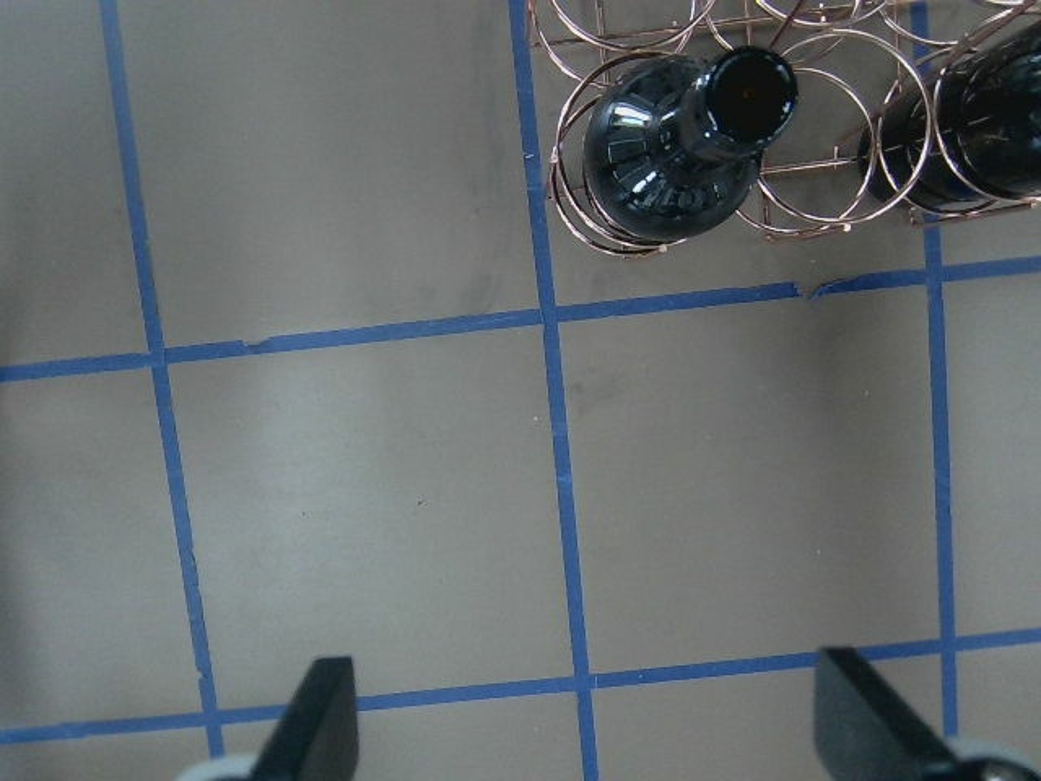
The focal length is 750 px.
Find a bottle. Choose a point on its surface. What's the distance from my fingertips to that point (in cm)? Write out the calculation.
Where the fingertips would meet: at (581, 668), depth ≈ 16.0 cm
Bottle: at (680, 130), depth ≈ 24.9 cm
Ahead = object depth - fingertip depth = 24.9 - 16.0 = 8.9 cm
Right of the fingertips ≈ 3.9 cm
Down from the fingertips ≈ -14.5 cm
Total distance = √(ahead² + right² + down²) = √(8.9² + 3.9² + (-14.5)²) = 17.5 cm
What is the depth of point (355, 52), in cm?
44.6
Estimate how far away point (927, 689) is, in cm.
48.9
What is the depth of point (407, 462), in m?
0.474
